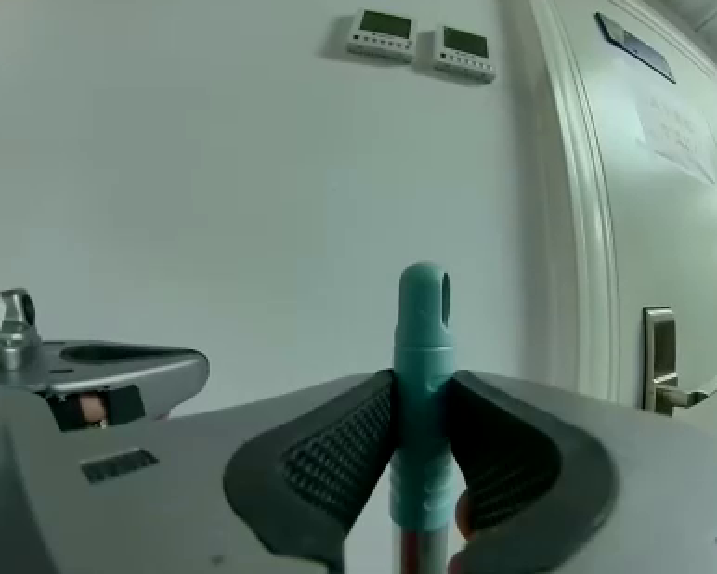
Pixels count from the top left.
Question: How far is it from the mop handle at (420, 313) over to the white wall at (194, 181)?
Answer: 277 mm.

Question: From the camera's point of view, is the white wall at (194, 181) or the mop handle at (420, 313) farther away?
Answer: The white wall.

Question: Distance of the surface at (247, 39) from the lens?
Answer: 277 mm.

